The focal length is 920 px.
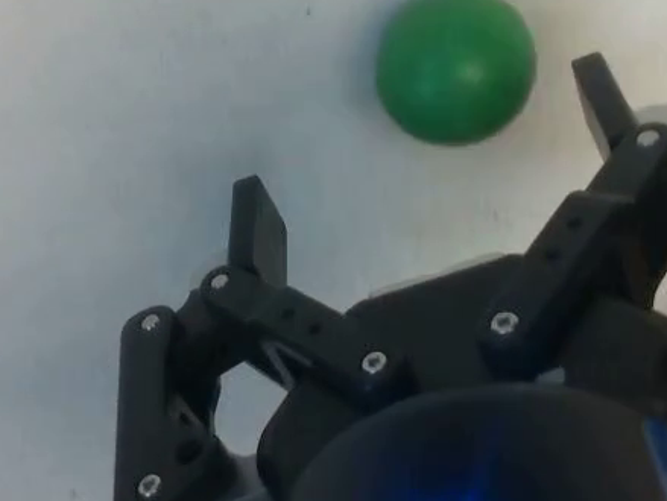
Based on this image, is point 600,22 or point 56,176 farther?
point 56,176

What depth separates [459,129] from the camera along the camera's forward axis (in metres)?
0.25

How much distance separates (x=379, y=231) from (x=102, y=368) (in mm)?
133

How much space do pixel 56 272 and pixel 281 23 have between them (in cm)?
13.3

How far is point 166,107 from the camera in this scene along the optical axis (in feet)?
0.96

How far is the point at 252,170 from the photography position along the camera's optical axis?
30.8 cm

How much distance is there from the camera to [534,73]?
25.0cm

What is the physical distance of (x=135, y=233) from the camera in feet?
1.07

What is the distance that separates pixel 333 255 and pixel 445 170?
5.3 cm

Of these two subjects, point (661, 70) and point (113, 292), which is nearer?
point (661, 70)

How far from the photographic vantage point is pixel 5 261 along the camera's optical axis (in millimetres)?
337

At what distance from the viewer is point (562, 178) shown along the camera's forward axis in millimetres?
308

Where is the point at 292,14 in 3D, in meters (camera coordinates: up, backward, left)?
(0.069, -0.272, 0.012)

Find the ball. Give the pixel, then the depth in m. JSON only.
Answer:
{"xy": [455, 61], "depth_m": 0.238}

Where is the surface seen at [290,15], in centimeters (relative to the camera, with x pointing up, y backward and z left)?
(6.9, -27.2, 1.3)

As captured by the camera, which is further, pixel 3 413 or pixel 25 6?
pixel 3 413

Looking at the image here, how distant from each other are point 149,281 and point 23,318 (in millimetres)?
56

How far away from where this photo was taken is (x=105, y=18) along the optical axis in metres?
0.27
